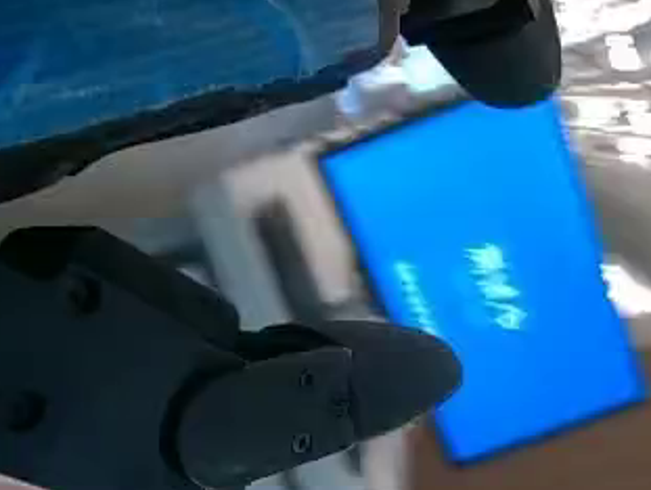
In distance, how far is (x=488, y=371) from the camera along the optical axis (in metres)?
1.441

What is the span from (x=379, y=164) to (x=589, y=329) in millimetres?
469

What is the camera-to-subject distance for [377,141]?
1.341 metres

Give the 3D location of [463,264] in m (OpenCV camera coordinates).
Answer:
(0.236, 0.034, 1.386)

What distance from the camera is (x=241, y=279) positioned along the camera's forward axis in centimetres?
129.9

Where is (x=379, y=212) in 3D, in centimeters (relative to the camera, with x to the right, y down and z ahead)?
(9.3, -5.3, 137.0)

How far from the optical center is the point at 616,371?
1.424 metres

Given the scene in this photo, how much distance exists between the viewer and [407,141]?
52.51 inches

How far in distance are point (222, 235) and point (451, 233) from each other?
37.7cm

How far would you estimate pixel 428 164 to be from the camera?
134.3 centimetres

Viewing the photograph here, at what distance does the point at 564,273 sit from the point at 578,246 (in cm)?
5.3

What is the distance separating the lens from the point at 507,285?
1.392 m

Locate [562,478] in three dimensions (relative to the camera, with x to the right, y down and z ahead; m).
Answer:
(1.162, 1.147, 3.893)

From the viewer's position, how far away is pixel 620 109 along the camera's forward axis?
17.410 ft

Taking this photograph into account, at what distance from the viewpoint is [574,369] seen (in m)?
1.429
